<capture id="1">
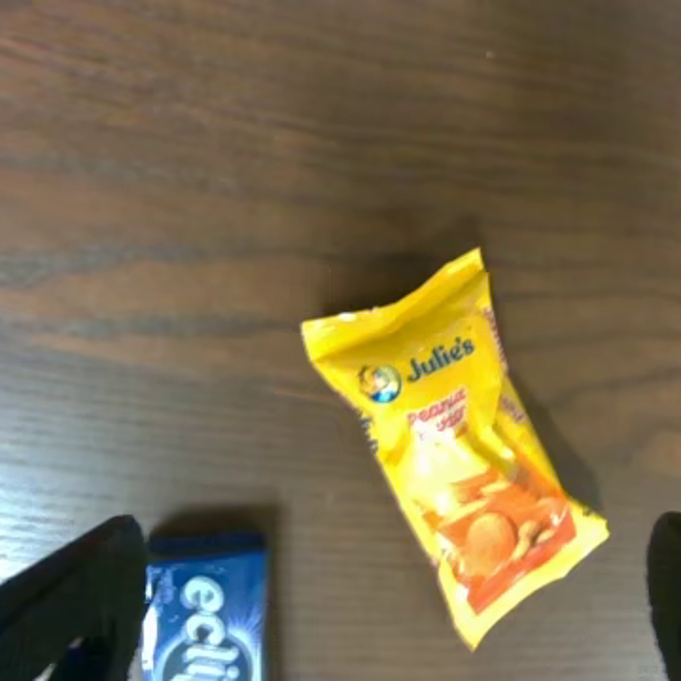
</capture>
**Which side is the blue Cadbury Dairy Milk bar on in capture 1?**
left

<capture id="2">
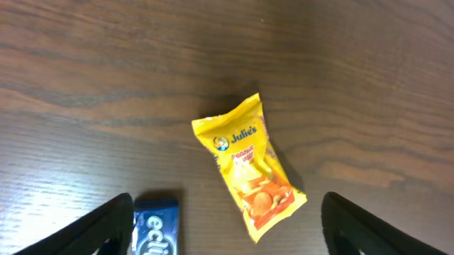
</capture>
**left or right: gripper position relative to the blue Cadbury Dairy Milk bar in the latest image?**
right

